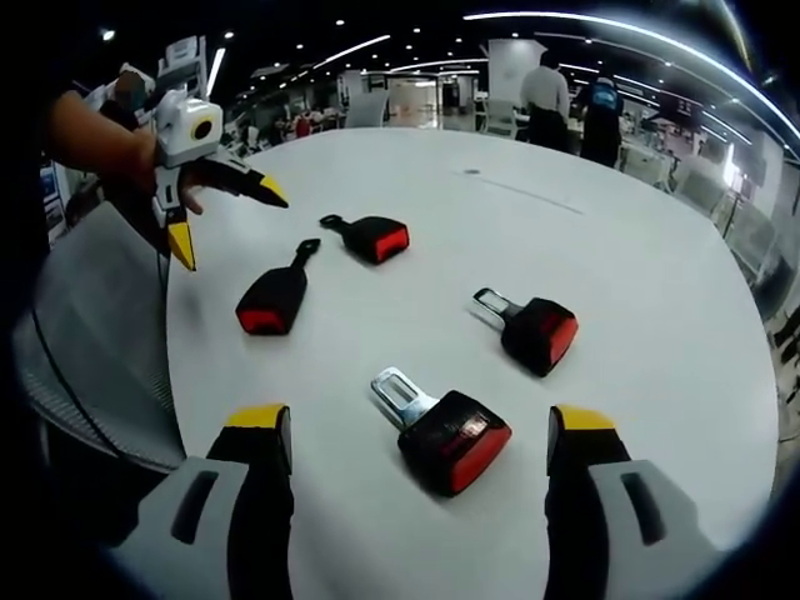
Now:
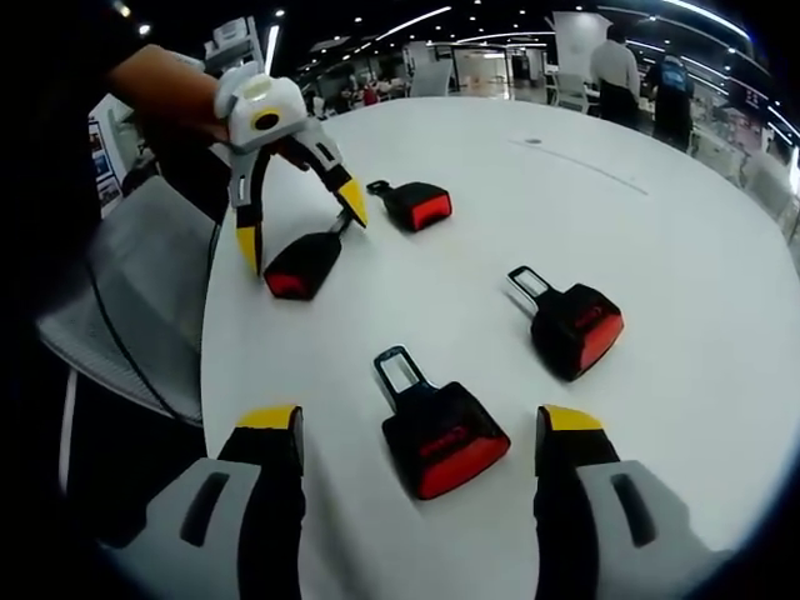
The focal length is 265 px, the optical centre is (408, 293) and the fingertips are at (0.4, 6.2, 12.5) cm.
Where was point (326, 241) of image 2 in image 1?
[296, 277]
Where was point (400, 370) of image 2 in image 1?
[397, 389]
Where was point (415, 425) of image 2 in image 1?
[428, 431]
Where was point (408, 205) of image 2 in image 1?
[370, 239]
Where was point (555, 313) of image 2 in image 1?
[522, 324]
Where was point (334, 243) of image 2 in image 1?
[302, 277]
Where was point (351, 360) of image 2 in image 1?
[345, 387]
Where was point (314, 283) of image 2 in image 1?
[288, 317]
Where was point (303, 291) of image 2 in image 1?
[279, 326]
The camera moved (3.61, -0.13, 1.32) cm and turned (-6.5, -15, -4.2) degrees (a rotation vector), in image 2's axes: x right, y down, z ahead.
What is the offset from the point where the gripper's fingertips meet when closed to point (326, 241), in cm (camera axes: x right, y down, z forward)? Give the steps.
Match in image 1: (296, 277)
Lens distortion: too large to triangulate
Estimated depth ≈ 23.9 cm
Right of the camera ≈ -7.7 cm
Down from the camera ≈ -4.9 cm
From the fingertips = (right, down, depth) - fingertips = (-7.7, -4.9, 23.9) - (0.4, 6.2, 12.5) = (-8.1, -11.1, 11.4) cm
Between the fingers? no
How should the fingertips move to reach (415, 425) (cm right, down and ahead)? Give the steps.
Match in image 1: (428, 431)
Lens distortion: small
Without the rotation = (428, 431) rotated by (6.5, 15, 4.2) degrees = (489, 404)
Parallax in x = 489 - 415 = 74 px
Pixels from centre = 489 - 408 = 81 px
Depth = (focal length · move right - pixels from centre · move ahead) / parallax = (265 · 3.61 - 81 · 1.32) / 74 = (956.65 - 106.92) / 74 = 849.73 / 74 = 11.5 cm
Right of the camera ≈ 0.3 cm
Down from the camera ≈ 6.3 cm
From the fingertips = (right, down, depth) - fingertips = (0.3, 6.3, 11.5) - (0.4, 6.2, 12.5) = (-0.1, 0.1, -1.0) cm
Between the fingers? yes
